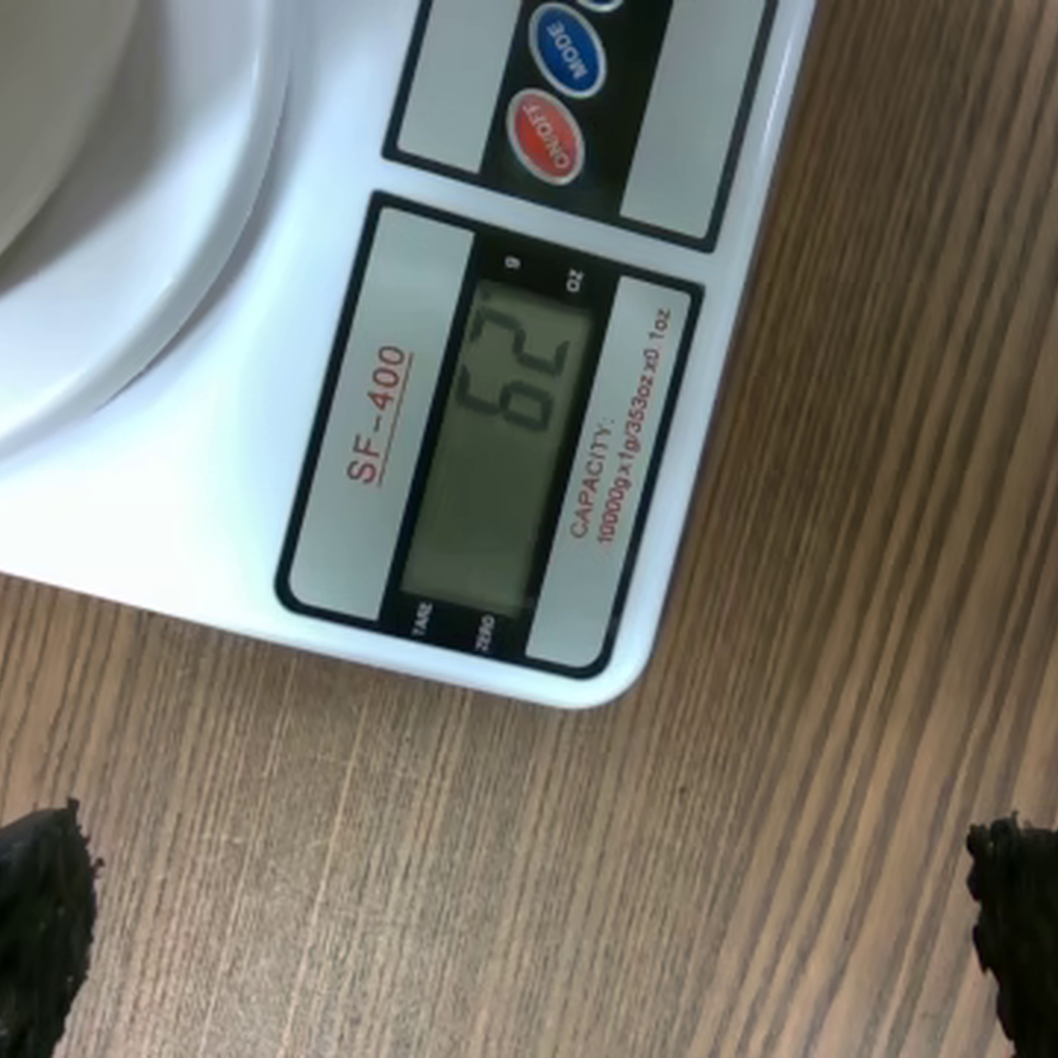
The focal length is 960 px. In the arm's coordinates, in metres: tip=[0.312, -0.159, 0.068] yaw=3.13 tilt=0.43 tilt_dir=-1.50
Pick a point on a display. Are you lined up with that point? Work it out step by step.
Display: at (518, 371)
Spot straight below the gripper: (568, 705)
Offset right in the image ≈ -0.009 m
Offset up in the image ≈ 0.058 m
Image right, in the arm's axes = (cos(yaw), sin(yaw)) = (cos(3.13), sin(3.13)) = (-1.000, 0.012)
Image up, in the arm's axes = (-sin(yaw), cos(yaw)) = (-0.012, -1.000)
Move = offset right × image right + offset up × image up = -0.009 × (-1.000, 0.012) + 0.058 × (-0.012, -1.000) = (0.008, -0.058) m
New position = tip + move = (0.312, -0.159) + (0.008, -0.058) = (0.320, -0.217) m
Distance to move = √(0.008² + (-0.058)²) = 0.059 m
Lined up (within 0.02 m)? 0.059 ≥ 0.02, so no
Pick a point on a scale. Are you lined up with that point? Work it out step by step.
Scale: at (304, 401)
Spot straight below the gripper: (568, 705)
Offset right in the image ≈ -0.042 m
Offset up in the image ≈ 0.053 m
Image right, in the arm's axes = (cos(yaw), sin(yaw)) = (cos(3.13), sin(3.13)) = (-1.000, 0.012)
Image up, in the arm's axes = (-sin(yaw), cos(yaw)) = (-0.012, -1.000)
Move = offset right × image right + offset up × image up = -0.042 × (-1.000, 0.012) + 0.053 × (-0.012, -1.000) = (0.041, -0.054) m
New position = tip + move = (0.312, -0.159) + (0.041, -0.054) = (0.353, -0.213) m
Distance to move = √(0.041² + (-0.054)²) = 0.068 m
Lined up (within 0.02 m)? 0.068 ≥ 0.02, so no
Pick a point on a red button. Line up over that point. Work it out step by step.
Red button: at (545, 133)
Spot straight below the gripper: (568, 705)
Offset right in the image ≈ -0.005 m
Offset up in the image ≈ 0.096 m
Image right, in the arm's axes = (cos(yaw), sin(yaw)) = (cos(3.13), sin(3.13)) = (-1.000, 0.012)
Image up, in the arm's axes = (-sin(yaw), cos(yaw)) = (-0.012, -1.000)
Move = offset right × image right + offset up × image up = -0.005 × (-1.000, 0.012) + 0.096 × (-0.012, -1.000) = (0.004, -0.096) m
New position = tip + move = (0.312, -0.159) + (0.004, -0.096) = (0.316, -0.255) m
Distance to move = √(0.004² + (-0.096)²) = 0.096 m
Lined up to begin with (within 0.02 m)? 0.096 ≥ 0.02, so no
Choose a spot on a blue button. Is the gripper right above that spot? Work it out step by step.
Blue button: at (565, 42)
Spot straight below the gripper: (568, 705)
Offset right in the image ≈ -0.001 m
Offset up in the image ≈ 0.111 m
Image right, in the arm's axes = (cos(yaw), sin(yaw)) = (cos(3.13), sin(3.13)) = (-1.000, 0.012)
Image up, in the arm's axes = (-sin(yaw), cos(yaw)) = (-0.012, -1.000)
Move = offset right × image right + offset up × image up = -0.001 × (-1.000, 0.012) + 0.111 × (-0.012, -1.000) = (0.000, -0.111) m
New position = tip + move = (0.312, -0.159) + (0.000, -0.111) = (0.312, -0.270) m
Distance to move = √(0.000² + (-0.111)²) = 0.111 m
Lined up (within 0.02 m)? 0.111 ≥ 0.02, so no
